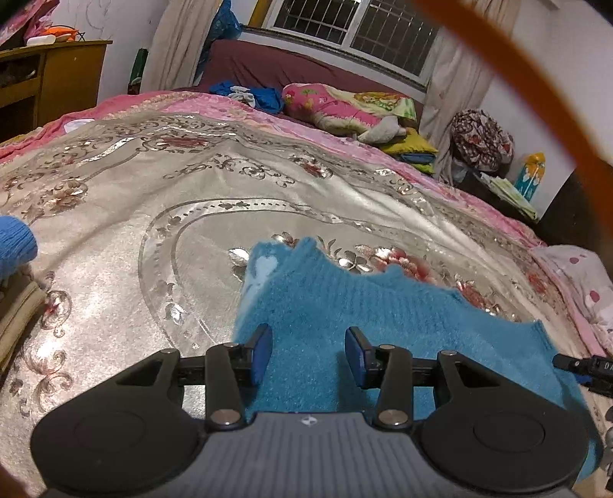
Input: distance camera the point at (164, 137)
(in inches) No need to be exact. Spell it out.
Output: nineteen inches
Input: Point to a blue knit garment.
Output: (345, 298)
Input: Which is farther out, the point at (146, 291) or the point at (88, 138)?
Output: the point at (88, 138)
